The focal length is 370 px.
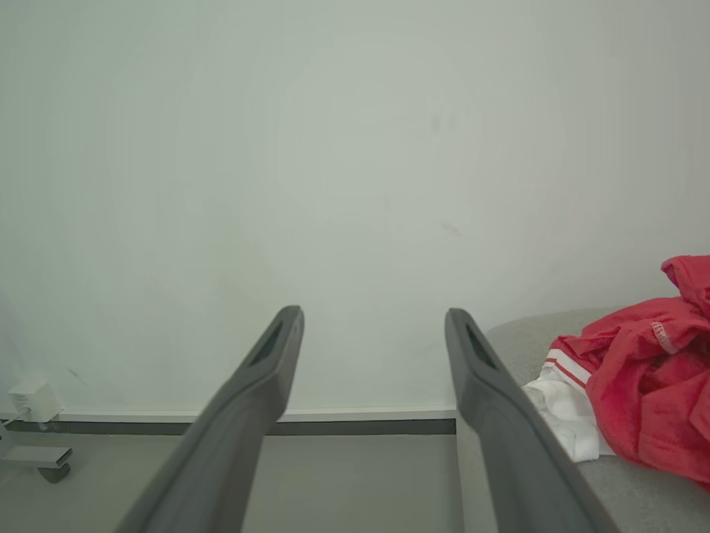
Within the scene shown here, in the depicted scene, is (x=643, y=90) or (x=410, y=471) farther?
(x=410, y=471)

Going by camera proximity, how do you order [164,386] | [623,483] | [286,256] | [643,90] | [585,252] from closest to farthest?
[623,483]
[643,90]
[585,252]
[286,256]
[164,386]

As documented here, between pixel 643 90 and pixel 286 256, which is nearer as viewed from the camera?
pixel 643 90

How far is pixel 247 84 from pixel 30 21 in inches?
14.82

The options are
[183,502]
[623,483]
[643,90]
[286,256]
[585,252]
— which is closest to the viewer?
[183,502]

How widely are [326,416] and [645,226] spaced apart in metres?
0.686

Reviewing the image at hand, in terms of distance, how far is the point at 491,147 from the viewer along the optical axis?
0.539 m

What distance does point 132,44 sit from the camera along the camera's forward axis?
0.589 metres

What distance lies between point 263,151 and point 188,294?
324mm

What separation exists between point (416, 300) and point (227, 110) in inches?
17.31

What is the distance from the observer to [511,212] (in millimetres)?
562

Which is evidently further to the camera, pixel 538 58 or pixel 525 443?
pixel 538 58

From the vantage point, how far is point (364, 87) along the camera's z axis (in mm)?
548

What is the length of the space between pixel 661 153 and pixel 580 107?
5.45 inches

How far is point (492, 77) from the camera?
1.670 ft

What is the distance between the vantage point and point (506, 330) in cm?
46.3

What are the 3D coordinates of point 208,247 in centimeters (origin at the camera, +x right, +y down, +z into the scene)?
(-27.2, -3.3, 68.4)

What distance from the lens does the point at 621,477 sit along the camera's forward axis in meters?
0.224

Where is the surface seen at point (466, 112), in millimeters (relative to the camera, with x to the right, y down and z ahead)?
(161, -224, 530)

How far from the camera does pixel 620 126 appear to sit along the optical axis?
0.493m

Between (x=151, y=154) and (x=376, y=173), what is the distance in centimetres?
38.6

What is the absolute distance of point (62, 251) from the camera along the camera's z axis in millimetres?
748

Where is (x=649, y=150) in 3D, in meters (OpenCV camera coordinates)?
(0.423, -0.168, 0.494)
